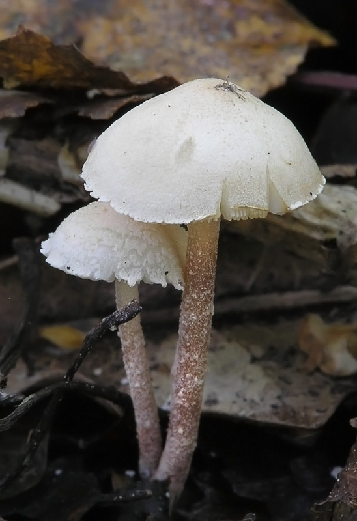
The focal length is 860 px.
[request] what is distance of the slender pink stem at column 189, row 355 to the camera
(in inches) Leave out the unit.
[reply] 4.8
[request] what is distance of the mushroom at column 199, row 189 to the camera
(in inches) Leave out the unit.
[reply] 3.9
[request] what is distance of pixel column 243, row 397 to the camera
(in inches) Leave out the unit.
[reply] 5.3
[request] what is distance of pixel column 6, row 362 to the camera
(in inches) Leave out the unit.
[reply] 5.2
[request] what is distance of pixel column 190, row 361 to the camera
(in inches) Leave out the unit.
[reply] 4.8
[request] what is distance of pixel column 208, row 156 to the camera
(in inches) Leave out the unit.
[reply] 3.9
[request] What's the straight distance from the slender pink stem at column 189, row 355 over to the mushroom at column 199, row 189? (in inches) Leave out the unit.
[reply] 1.2
